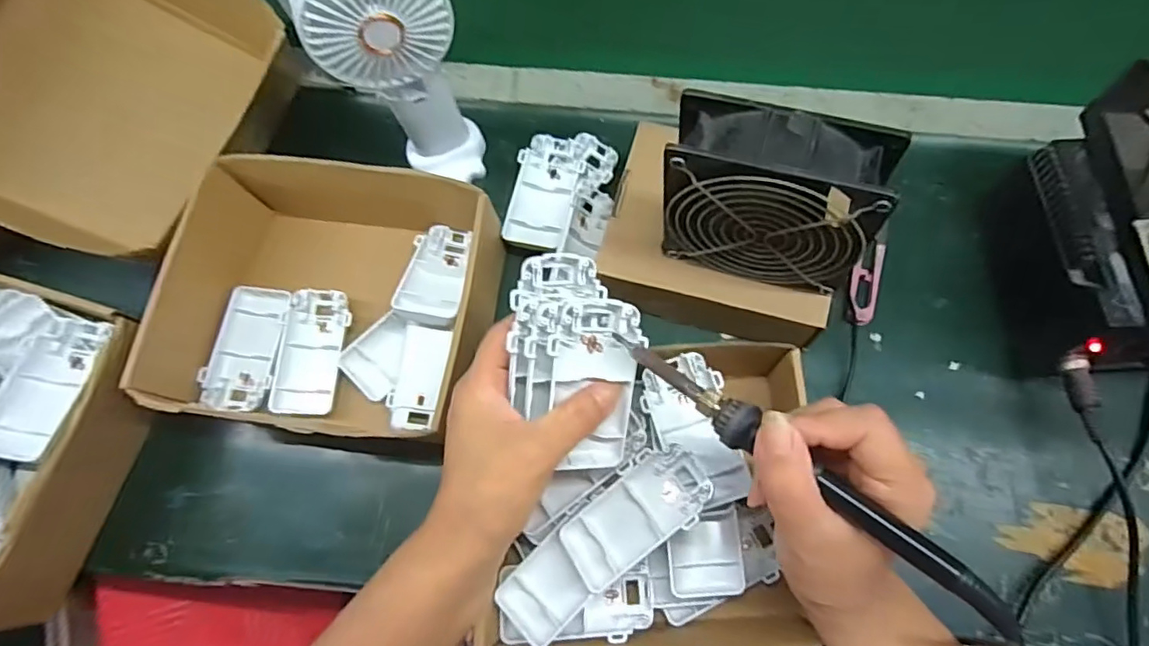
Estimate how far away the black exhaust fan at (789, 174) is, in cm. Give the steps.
Edges: (664, 159), (893, 211)
Real size: about 13.9 cm
Size in pixels = sqrt((893 - 664)^2 + (211 - 159)^2) = 235 px
Focal length: about 580 px
Depth = focal length * real size / size in pixels = 580 * 13.9 / 235 = 34.3 cm
